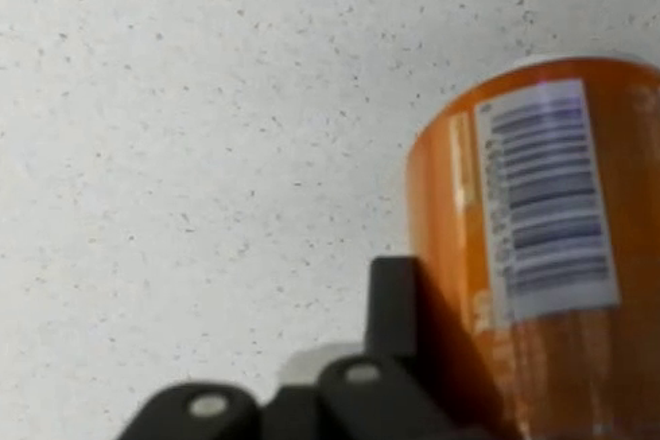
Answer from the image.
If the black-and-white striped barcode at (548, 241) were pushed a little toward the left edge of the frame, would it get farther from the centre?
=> no
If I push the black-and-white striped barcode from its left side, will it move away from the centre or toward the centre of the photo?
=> away from the centre
